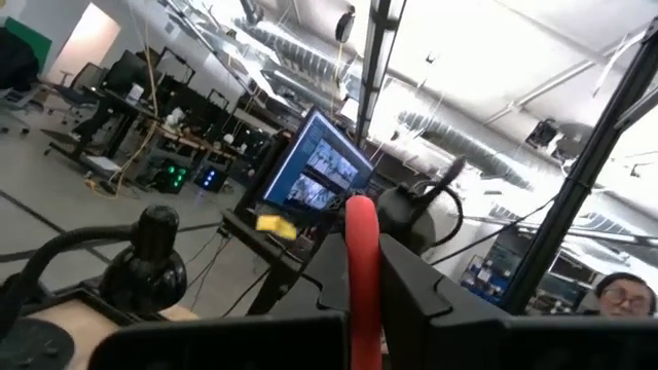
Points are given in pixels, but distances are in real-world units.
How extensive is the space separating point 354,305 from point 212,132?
544.8cm

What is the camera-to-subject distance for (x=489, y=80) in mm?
3664

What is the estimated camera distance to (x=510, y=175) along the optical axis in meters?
4.524

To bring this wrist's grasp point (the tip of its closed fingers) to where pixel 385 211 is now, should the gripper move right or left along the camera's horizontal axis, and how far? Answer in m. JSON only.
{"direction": "right", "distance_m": 0.036}

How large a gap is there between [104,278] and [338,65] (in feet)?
14.654

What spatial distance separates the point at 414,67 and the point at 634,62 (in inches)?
148.51

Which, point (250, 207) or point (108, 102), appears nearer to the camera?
point (250, 207)

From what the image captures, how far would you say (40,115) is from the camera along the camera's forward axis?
403.7 cm

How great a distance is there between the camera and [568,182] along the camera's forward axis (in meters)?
0.625

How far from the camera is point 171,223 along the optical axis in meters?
0.507

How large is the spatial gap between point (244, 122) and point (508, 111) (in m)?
3.759

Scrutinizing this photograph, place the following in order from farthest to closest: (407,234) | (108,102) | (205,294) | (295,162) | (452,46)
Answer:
(108,102)
(452,46)
(205,294)
(295,162)
(407,234)

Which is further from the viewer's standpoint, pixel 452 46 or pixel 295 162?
pixel 452 46

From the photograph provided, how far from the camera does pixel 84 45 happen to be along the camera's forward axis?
437.6 cm

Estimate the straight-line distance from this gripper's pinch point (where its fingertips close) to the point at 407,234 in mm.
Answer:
185

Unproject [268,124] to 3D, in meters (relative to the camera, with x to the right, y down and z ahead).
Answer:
(-1.020, -1.038, 5.435)

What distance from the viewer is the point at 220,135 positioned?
5189 mm

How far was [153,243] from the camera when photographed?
0.503 metres

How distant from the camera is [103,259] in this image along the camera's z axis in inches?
96.64

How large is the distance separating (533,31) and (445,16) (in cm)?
76.7

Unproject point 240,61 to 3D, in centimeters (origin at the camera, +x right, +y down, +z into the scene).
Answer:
(-142.4, -198.6, 517.3)

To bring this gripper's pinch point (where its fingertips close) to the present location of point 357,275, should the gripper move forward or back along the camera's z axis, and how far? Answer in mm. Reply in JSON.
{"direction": "back", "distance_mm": 21}

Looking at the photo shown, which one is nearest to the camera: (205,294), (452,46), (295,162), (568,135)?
(295,162)

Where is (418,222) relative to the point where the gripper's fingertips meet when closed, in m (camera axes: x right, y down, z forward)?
(0.069, 0.012, 0.193)

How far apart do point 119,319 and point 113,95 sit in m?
3.855

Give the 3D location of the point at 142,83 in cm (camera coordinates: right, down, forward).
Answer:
(-224.3, -124.4, 392.0)

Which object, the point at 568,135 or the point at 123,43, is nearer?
the point at 568,135
